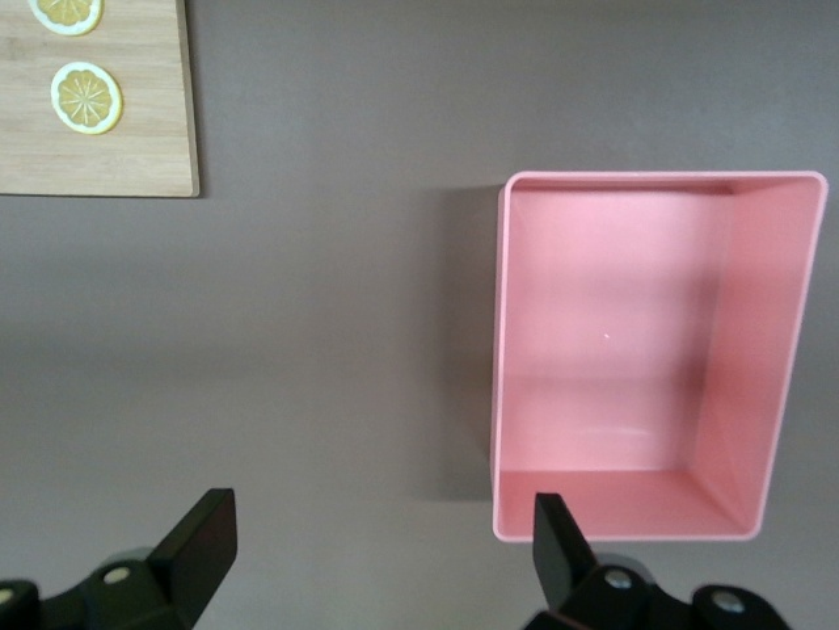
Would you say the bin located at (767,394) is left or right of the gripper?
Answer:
right
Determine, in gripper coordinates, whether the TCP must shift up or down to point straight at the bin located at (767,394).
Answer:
down
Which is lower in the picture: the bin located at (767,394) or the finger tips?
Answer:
the finger tips
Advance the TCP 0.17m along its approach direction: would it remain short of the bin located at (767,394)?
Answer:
yes
